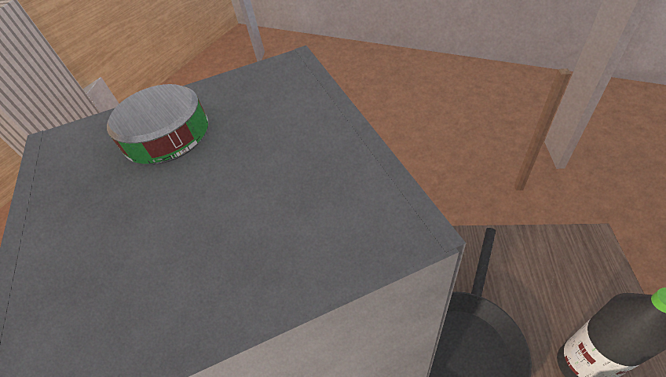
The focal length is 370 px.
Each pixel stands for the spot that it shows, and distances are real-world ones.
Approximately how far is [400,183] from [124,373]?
0.735 feet

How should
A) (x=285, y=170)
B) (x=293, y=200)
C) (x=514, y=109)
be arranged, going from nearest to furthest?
1. (x=293, y=200)
2. (x=285, y=170)
3. (x=514, y=109)

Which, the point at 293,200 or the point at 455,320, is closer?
the point at 293,200

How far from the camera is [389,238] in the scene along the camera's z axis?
261mm

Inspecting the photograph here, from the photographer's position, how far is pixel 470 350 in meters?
0.770

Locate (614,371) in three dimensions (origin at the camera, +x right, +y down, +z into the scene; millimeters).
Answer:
(466, 302, 612)

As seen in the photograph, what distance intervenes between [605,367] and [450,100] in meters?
2.224

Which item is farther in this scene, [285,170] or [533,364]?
[533,364]

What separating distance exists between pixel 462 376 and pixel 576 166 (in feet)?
5.978

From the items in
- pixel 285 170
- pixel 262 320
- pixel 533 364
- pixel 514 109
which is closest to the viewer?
pixel 262 320

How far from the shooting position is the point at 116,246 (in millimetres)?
286

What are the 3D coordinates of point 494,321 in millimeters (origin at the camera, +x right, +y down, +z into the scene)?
(345, 284, 791)

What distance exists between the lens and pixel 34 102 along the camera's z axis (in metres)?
2.093

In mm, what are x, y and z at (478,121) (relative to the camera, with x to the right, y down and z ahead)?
(956, -441, 2428)

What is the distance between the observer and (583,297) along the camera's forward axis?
0.817 meters

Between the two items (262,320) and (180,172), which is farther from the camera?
(180,172)

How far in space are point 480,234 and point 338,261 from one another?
793mm

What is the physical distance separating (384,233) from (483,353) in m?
0.647

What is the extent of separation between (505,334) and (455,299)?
0.116m

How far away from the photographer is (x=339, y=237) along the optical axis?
26.7 centimetres

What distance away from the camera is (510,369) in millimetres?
738

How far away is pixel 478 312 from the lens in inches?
31.88

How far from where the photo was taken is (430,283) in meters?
0.267
